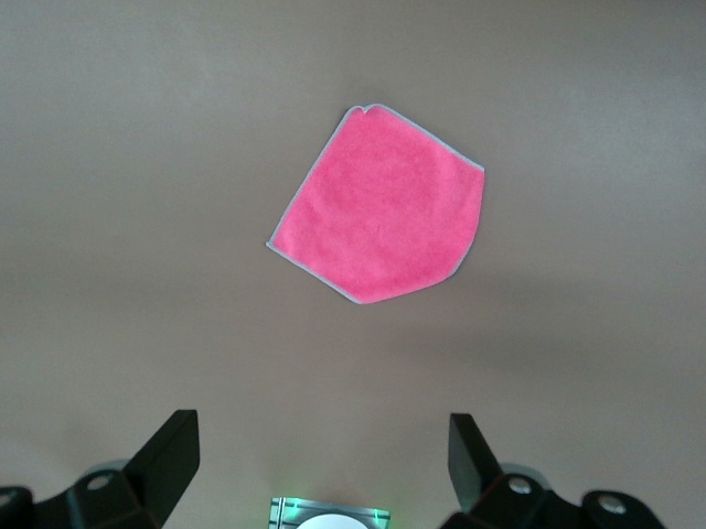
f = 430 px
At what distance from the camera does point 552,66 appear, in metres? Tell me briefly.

The depth of point 552,66 is 0.527m.

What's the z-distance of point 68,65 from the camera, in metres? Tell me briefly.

From the lens, point 68,65 is about 0.528m away.

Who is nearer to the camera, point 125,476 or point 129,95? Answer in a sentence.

From the camera's viewpoint, the closer of point 125,476 and point 129,95 is point 125,476.

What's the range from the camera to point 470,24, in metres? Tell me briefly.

The scene depth at point 470,24 is 0.515m.

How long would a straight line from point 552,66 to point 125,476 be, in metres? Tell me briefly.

The estimated distance from point 125,476 to point 552,66 is 0.599m.

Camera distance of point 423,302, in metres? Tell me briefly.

In this image, the depth of point 423,302 is roughly 0.605m.

